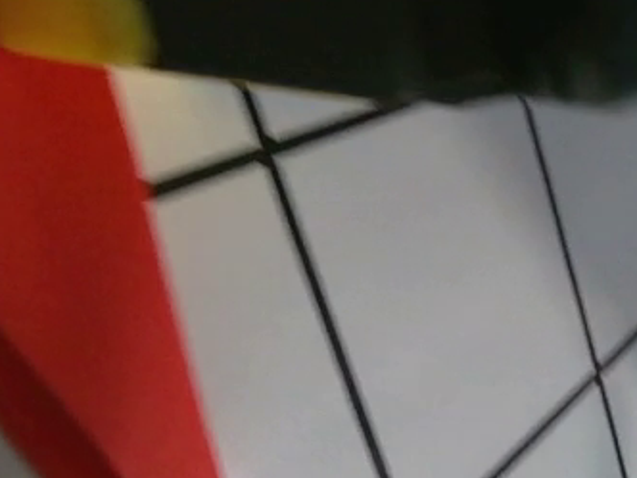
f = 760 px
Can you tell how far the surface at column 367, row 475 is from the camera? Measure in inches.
about 6.6 in
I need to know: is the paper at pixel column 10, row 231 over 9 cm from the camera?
yes
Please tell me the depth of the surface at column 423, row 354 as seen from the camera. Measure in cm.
about 18.4 cm
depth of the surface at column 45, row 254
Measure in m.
about 0.126 m
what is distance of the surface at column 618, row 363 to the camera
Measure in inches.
about 9.8 in
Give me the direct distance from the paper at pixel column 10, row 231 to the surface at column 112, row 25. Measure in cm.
about 4.0 cm
